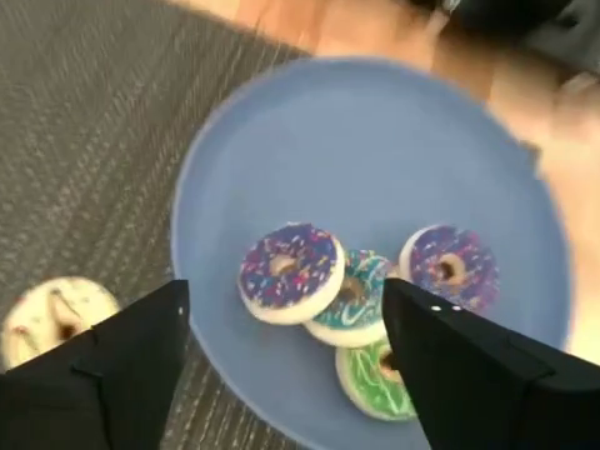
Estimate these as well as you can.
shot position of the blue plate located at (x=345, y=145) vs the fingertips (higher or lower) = Higher.
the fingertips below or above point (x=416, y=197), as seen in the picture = Below.
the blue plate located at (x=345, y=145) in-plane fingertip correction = Right 4 centimetres / up 2 centimetres.
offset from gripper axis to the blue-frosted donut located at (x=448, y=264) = Right 8 centimetres / down 2 centimetres.
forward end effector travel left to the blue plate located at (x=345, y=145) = 12 centimetres.
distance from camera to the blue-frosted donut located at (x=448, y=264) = 18 centimetres.
